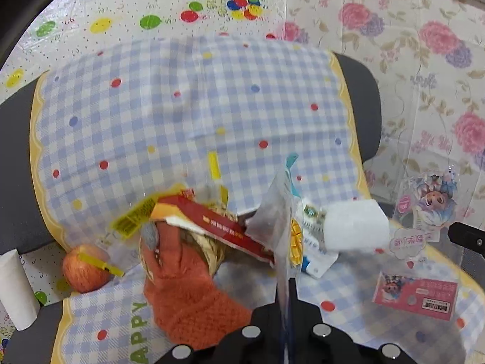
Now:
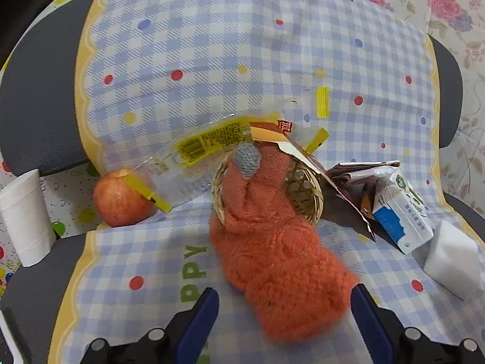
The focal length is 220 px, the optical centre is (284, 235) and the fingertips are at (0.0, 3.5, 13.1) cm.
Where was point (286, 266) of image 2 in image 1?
[189, 310]
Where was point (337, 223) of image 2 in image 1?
[250, 264]
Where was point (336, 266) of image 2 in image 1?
[225, 304]
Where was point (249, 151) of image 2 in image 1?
[148, 229]
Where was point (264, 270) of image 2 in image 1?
[175, 315]
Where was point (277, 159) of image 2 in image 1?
[169, 230]
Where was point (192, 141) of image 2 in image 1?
[122, 220]
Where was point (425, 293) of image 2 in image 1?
[338, 311]
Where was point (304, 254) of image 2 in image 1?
[203, 298]
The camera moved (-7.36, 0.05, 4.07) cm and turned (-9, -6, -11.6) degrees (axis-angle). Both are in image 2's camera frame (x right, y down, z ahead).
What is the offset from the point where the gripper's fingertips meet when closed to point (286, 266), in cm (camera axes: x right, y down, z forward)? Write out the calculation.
In image 1: (189, 310)
Lens distortion: too large to triangulate
Estimated depth ≈ 14.7 cm
Right of the camera = (x - centre x) · depth / focal length = (286 - 284) · 14.7 / 220 = 0.1 cm
Down from the camera = (y - centre y) · depth / focal length = (266 - 235) · 14.7 / 220 = 2.1 cm
Offset = (right, down, depth) - fingertips = (0.1, 2.1, 14.7) - (0.0, 3.5, 13.1) = (0.1, -1.4, 1.6) cm
Between the fingers? no
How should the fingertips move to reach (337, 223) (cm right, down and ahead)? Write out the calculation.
In image 1: (250, 264)
Lens distortion: small
Without the rotation = (250, 264) rotated by (9, 6, 11.6) degrees = (272, 224)
Parallax in x = 272 - 337 = -65 px
Pixels from centre = 272 - 284 = -12 px
Depth = (focal length · move right - pixels from centre · move ahead) / parallax = (220 · (-7.36) - (-12) · 4.07) / (-65) = (-1619.2 - (-48.84)) / (-65) = -1570.36 / (-65) = 24.2 cm
Right of the camera ≈ 6.0 cm
Down from the camera ≈ -1.4 cm
Offset = (right, down, depth) - fingertips = (6.0, -1.4, 24.2) - (0.0, 3.5, 13.1) = (6.0, -4.9, 11.1) cm
Between the fingers? no
